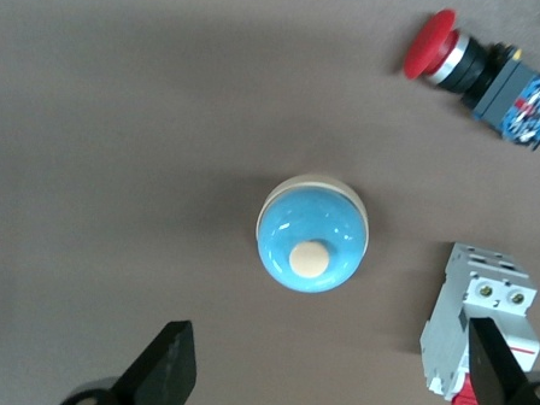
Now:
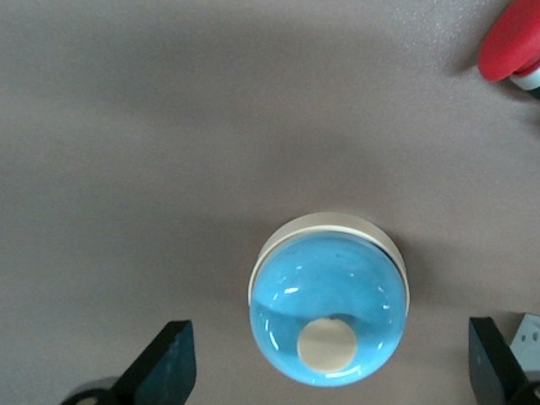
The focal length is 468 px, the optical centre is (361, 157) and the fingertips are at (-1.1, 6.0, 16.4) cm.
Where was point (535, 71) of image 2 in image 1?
[437, 71]
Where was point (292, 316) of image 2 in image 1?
[285, 241]
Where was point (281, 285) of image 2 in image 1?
[278, 221]
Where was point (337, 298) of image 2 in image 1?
[315, 229]
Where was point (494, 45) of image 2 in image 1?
[412, 54]
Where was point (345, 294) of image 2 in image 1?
[321, 227]
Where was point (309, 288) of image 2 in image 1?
[296, 223]
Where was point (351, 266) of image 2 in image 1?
[326, 209]
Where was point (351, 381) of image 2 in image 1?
[327, 285]
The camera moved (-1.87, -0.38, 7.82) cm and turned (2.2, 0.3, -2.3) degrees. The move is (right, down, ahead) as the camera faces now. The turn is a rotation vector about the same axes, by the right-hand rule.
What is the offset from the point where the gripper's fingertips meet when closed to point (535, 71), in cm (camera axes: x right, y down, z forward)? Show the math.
In image 1: (437, 71)
Lens distortion: small
Without the rotation = (437, 71) rotated by (-2.2, -0.3, 2.3) degrees = (437, 93)
Disparity in x = 437 − 535 = -98 px
Pixels from centre = 437 − 361 = 76 px
Depth = (focal length × move right − pixels from centre × move ahead) / disparity = (468 × (-1.87) − 76 × 7.82) / (-98) = (-875.16 − 594.32) / (-98) = -1469.48 / (-98) = 15.0 cm
Right of the camera = (x − centre x) × depth / focal length = (535 − 361) × 15.0 / 468 = 5.6 cm
Down from the camera = (y − centre y) × depth / focal length = (71 − 157) × 15.0 / 468 = -2.8 cm
From the fingertips = (right, down, depth) − fingertips = (5.6, -2.8, 15.0) − (-1.1, 6.0, 16.4) = (6.7, -8.8, -1.4) cm
Between the fingers? no
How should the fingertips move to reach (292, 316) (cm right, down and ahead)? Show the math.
In image 1: (285, 241)
Lens distortion: small
Without the rotation = (285, 241) rotated by (-2.2, -0.3, 2.3) degrees = (278, 257)
Disparity in y = 257 − 316 = -59 px
Pixels from centre = 257 − 157 = 100 px
Depth = (focal length × move down − pixels from centre × move ahead) / disparity = (468 × (-0.38) − 100 × 7.82) / (-59) = (-177.84 − 782) / (-59) = -959.84 / (-59) = 16.3 cm
Right of the camera = (x − centre x) × depth / focal length = (292 − 361) × 16.3 / 468 = -2.4 cm
Down from the camera = (y − centre y) × depth / focal length = (316 − 157) × 16.3 / 468 = 5.5 cm
From the fingertips = (right, down, depth) − fingertips = (-2.4, 5.5, 16.3) − (-1.1, 6.0, 16.4) = (-1.3, -0.5, -0.1) cm
Between the fingers? yes
